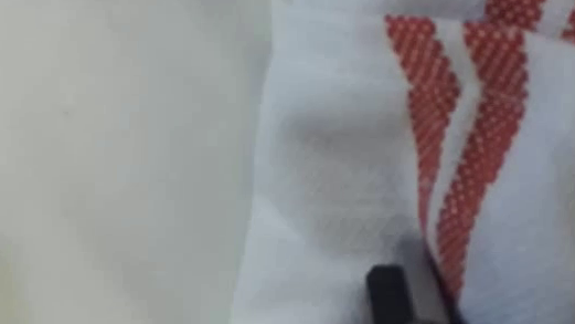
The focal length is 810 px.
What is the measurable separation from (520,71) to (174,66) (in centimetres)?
8.3

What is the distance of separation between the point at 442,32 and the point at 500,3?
0.037ft

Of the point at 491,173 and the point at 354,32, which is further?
the point at 354,32

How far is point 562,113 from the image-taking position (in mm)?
129

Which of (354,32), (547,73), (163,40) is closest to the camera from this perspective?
(547,73)

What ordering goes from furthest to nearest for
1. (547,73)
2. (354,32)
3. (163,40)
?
(163,40) > (354,32) > (547,73)

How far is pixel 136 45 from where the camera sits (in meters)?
0.189

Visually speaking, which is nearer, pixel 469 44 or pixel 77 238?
pixel 469 44

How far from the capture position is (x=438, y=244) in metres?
0.140

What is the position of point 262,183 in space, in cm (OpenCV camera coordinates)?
(-0.5, 0.5, 17.3)

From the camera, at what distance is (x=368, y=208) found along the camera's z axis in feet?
0.527

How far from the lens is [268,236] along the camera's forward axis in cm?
17.3

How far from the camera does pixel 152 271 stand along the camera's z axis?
0.196 meters

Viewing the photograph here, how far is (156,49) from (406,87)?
2.55 inches

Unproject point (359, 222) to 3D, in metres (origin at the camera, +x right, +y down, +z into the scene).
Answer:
(0.014, 0.012, 0.161)

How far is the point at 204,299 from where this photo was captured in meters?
0.194

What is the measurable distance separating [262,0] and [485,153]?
0.068m

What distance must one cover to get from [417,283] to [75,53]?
9.8cm

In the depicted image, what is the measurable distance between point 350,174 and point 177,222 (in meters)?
0.051

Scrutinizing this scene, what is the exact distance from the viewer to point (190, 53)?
187 millimetres

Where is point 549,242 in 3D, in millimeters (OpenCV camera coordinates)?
(42, 13, 127)

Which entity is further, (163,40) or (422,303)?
(163,40)

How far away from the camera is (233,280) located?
19.2 centimetres
